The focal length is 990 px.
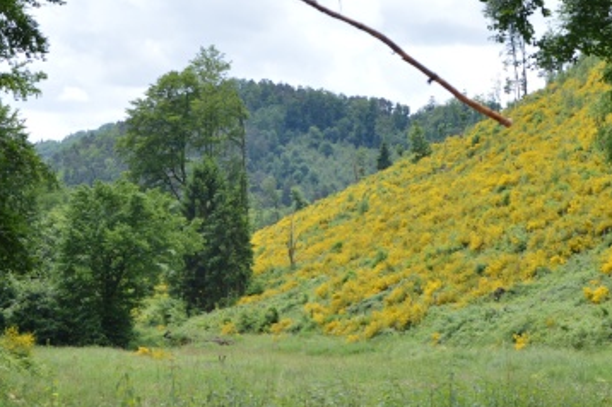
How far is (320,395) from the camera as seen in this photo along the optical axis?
50.0 ft

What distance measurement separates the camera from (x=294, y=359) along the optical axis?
31784 millimetres

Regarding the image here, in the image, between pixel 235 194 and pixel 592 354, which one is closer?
pixel 592 354

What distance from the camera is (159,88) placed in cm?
7315

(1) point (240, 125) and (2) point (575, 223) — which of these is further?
(1) point (240, 125)

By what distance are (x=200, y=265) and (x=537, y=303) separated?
85.2 ft

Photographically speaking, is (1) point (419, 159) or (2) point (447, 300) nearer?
(2) point (447, 300)

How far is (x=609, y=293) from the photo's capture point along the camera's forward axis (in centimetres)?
3776

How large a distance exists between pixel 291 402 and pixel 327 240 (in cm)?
5119

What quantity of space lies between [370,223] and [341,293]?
41.3 feet

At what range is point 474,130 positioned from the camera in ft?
218

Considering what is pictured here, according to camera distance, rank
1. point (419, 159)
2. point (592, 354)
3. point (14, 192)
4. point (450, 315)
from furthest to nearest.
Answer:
point (419, 159), point (450, 315), point (592, 354), point (14, 192)

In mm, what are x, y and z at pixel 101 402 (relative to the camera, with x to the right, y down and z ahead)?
(-3117, 3043, 15527)

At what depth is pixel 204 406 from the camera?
14.9m

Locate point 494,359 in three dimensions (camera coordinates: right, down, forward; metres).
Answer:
(5.74, 4.73, 29.92)

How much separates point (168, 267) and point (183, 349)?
13.5ft

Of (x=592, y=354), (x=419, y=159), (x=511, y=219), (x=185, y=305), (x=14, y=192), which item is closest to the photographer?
(x=14, y=192)

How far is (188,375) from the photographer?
21.2 m

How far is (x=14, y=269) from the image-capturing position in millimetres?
17829

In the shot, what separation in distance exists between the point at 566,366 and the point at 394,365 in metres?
5.25

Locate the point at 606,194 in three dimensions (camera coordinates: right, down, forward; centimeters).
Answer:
(1449, -45, 4698)

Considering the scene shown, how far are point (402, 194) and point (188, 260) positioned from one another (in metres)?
14.6

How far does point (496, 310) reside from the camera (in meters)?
41.1
